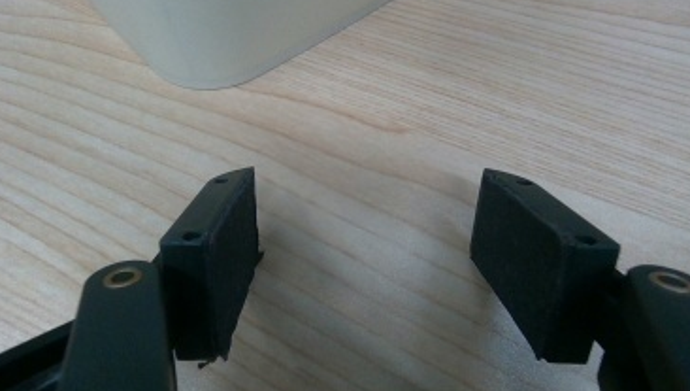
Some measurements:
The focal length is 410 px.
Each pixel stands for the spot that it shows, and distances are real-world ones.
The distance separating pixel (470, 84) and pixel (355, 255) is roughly 7.4 cm.
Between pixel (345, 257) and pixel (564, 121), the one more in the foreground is pixel (345, 257).
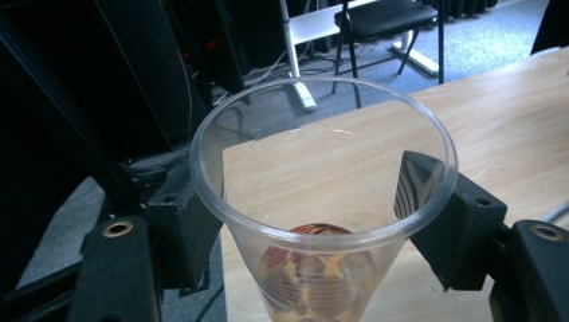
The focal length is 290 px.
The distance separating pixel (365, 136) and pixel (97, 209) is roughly 154.7 cm.
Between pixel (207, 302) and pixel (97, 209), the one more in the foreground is pixel (207, 302).
